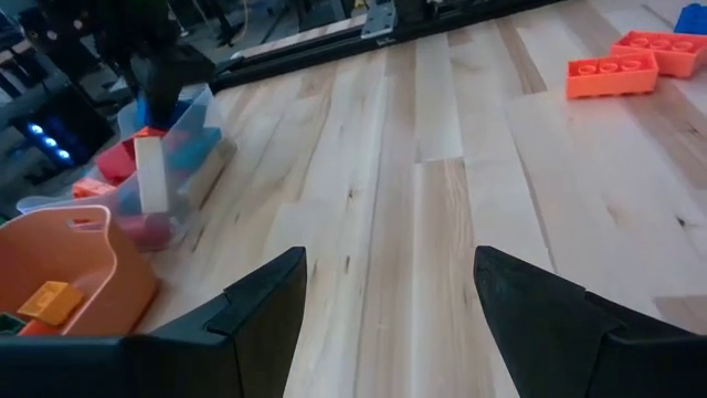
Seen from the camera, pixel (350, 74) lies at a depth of 0.514 m.
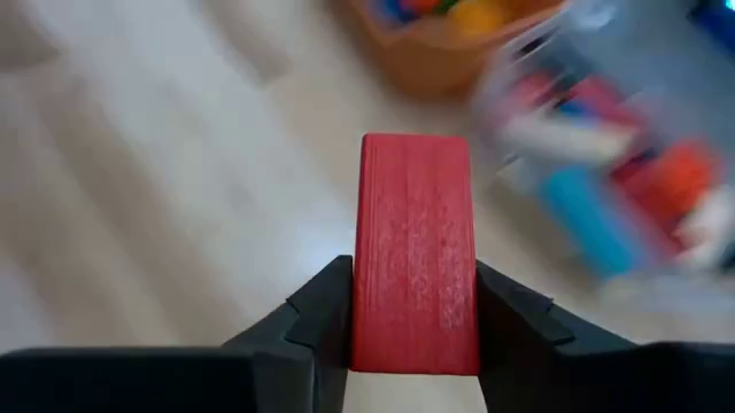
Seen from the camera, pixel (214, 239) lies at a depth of 0.225 m.
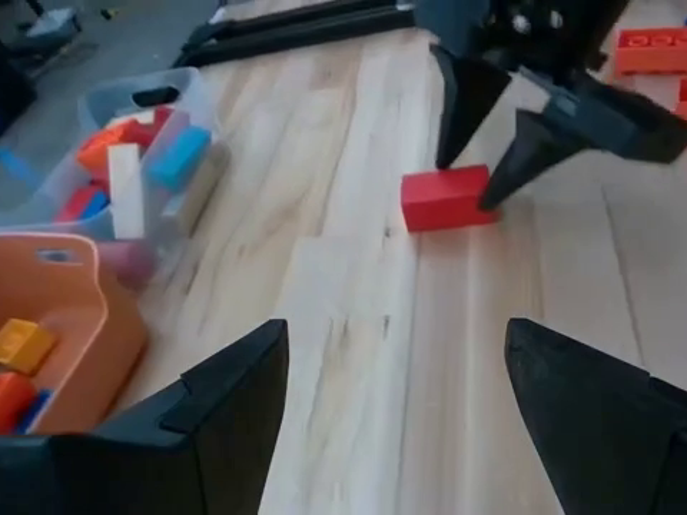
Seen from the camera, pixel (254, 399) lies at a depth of 0.080 m.
